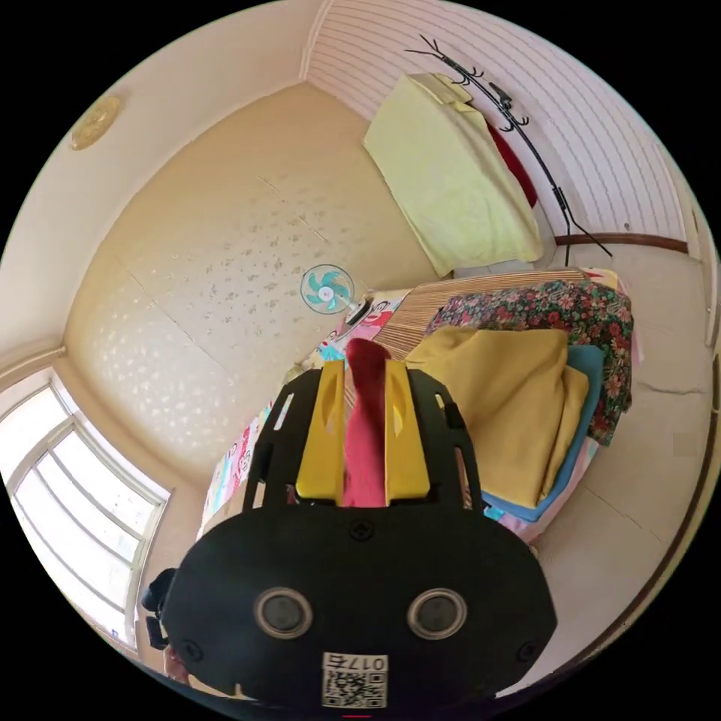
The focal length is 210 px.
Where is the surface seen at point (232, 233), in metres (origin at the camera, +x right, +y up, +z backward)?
(-1.093, 1.133, -1.373)

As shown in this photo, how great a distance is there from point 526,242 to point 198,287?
8.301ft

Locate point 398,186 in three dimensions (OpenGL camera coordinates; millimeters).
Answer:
(312, 1536, -1380)

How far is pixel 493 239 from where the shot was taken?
1.164 metres

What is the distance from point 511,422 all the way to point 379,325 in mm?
1068

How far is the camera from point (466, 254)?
4.864 feet

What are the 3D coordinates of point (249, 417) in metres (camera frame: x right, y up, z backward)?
(-1.112, -0.493, -1.890)

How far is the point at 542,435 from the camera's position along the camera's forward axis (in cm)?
20.9

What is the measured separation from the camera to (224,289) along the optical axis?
59.66 inches

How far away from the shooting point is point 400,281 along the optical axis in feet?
6.135

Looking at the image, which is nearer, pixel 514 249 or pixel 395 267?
pixel 514 249

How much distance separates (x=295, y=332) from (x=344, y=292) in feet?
2.004

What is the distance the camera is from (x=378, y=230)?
1.646 meters

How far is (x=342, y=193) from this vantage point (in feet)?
4.714

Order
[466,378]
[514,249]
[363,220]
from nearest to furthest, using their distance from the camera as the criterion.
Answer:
[466,378] < [514,249] < [363,220]

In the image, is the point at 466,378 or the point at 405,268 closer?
the point at 466,378

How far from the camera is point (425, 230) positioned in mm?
1604

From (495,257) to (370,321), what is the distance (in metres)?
1.084

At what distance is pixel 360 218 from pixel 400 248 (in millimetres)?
467

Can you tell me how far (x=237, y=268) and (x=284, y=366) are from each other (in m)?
0.974

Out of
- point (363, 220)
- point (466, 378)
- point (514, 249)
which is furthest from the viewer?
point (363, 220)

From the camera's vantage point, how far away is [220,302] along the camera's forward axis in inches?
60.55

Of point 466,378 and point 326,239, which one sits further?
point 326,239
